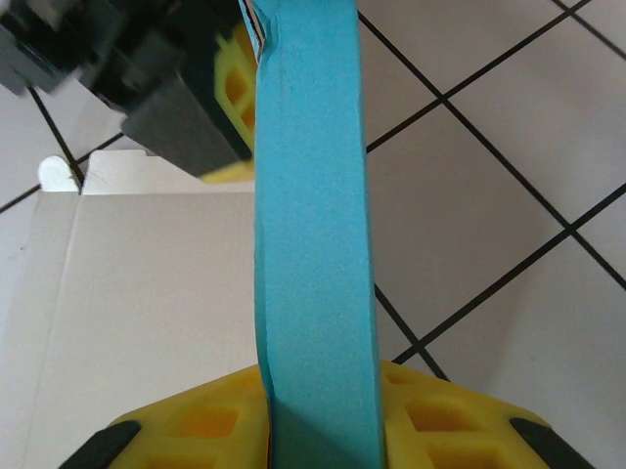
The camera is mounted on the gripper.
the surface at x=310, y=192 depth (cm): 7.5
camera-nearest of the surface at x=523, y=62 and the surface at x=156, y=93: surface at x=156, y=93
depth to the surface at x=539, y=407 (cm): 17.6
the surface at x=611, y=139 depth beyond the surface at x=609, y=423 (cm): 3.7
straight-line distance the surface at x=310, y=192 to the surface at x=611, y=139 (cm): 21.7
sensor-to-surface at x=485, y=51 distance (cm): 23.2
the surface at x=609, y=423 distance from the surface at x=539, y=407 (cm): 3.0
